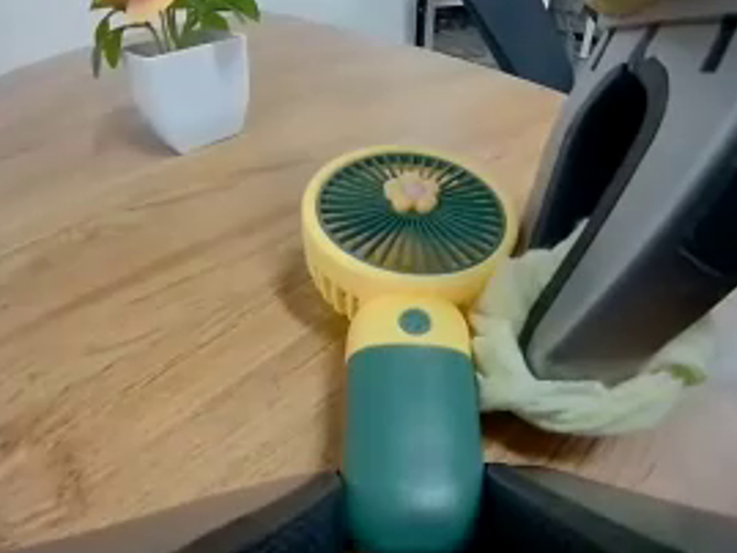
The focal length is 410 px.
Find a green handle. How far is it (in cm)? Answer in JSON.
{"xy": [412, 444], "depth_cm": 9.6}
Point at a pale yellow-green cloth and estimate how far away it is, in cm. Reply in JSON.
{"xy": [563, 406], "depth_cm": 10.1}
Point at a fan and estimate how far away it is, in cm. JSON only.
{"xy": [404, 231], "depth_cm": 12.6}
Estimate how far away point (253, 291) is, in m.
0.164
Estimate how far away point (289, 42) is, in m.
0.489
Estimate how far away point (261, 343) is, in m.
0.146
